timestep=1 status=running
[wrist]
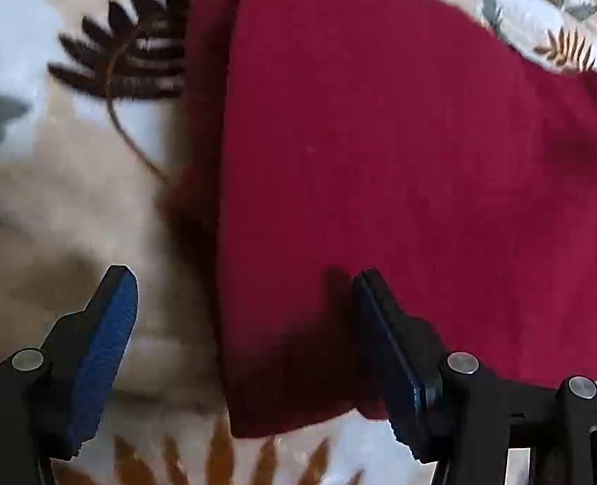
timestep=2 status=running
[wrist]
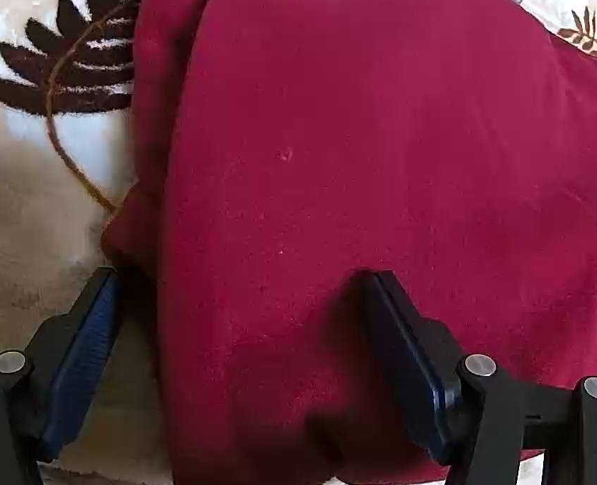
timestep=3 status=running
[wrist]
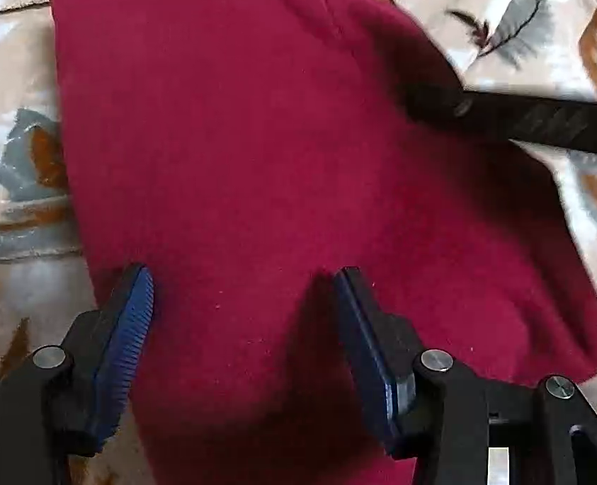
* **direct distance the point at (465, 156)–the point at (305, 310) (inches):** 4
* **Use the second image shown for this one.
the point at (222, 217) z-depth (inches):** 4
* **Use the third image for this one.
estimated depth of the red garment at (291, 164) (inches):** 6
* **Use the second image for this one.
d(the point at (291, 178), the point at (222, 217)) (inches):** 1
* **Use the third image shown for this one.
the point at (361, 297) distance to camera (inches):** 4
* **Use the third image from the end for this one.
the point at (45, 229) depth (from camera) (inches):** 5
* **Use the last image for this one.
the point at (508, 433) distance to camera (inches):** 3
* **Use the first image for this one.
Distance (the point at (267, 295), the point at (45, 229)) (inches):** 3
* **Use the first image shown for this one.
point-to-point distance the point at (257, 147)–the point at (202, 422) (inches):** 4
